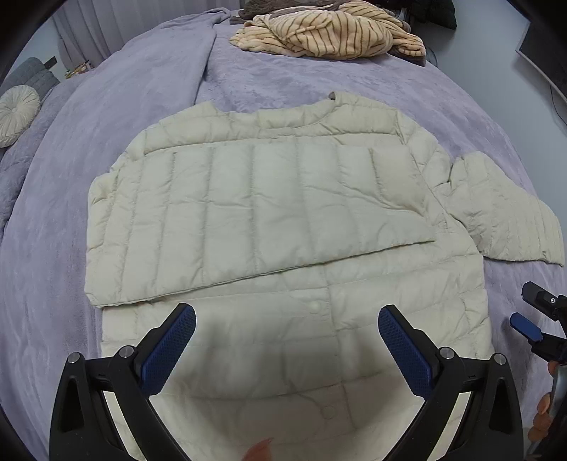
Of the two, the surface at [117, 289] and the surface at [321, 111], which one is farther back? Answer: the surface at [321, 111]
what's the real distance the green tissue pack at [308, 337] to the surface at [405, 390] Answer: This photo doesn't show any green tissue pack.
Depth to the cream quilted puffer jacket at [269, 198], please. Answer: 0.191m
